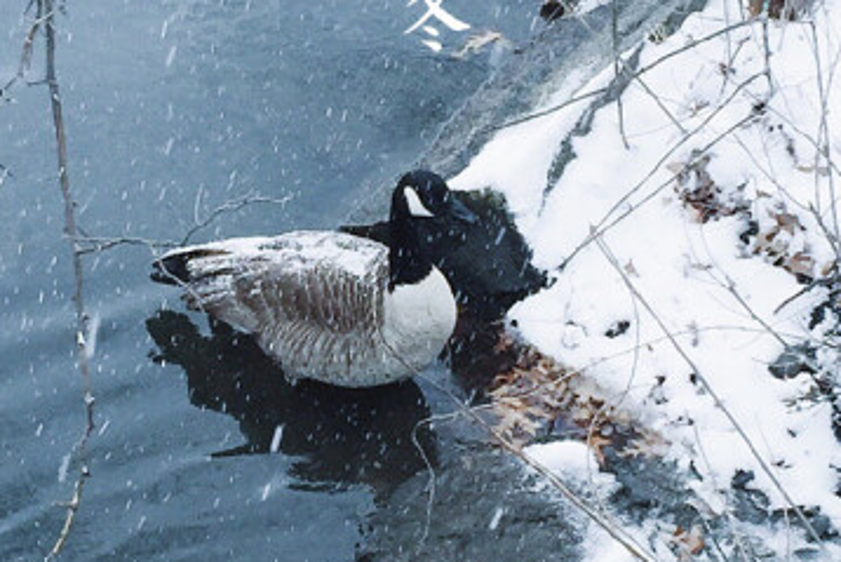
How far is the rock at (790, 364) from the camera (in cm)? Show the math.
Opposite edges: (768, 364), (813, 364)
Real span: about 21.7 cm
Apparent span = 813 - 768 = 45 px
Focal length: about 1510 px
Distance from the camera = focal length * real span / apparent span = 1510 * 21.7 / 45 = 728.2 cm
